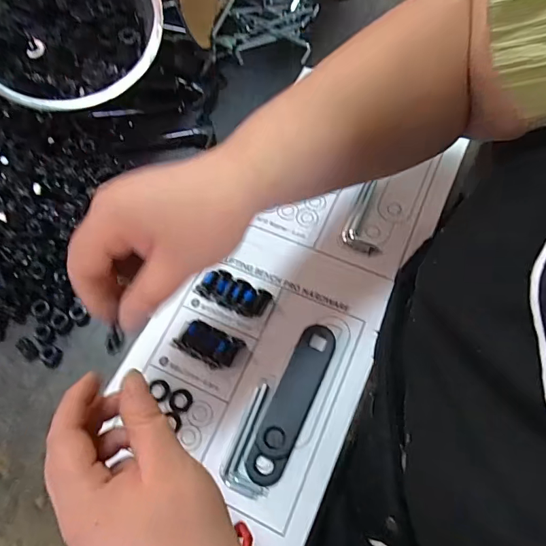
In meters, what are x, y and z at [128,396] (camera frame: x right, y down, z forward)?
(-0.080, 0.068, 0.229)

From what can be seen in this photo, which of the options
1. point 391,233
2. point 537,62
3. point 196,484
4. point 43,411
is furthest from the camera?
point 391,233

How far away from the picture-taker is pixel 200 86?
0.469m

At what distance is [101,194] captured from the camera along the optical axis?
22.5 cm

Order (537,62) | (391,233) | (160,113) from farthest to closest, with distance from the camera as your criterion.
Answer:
1. (160,113)
2. (391,233)
3. (537,62)

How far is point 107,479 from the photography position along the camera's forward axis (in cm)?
20.4

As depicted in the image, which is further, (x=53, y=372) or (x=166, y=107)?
(x=166, y=107)

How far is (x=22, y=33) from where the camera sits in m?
0.406

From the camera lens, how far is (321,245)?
1.335 feet

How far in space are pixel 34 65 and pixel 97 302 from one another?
12.19 inches

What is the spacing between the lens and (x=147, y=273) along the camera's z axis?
0.230 meters

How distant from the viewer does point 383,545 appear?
1.054ft

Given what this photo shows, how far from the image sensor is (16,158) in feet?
1.315

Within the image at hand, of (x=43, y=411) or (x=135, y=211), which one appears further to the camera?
(x=43, y=411)

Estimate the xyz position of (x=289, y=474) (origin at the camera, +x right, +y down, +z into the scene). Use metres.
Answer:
(0.012, 0.155, 0.330)

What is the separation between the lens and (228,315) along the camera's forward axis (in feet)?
1.239

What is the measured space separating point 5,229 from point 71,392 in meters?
0.215

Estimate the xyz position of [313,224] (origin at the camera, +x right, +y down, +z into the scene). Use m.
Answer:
(0.037, -0.046, 0.412)

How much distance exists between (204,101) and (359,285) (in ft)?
0.870

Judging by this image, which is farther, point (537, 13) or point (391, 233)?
point (391, 233)

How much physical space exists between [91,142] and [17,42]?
113mm

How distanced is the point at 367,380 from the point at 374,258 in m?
0.110

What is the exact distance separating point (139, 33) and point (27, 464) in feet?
1.393
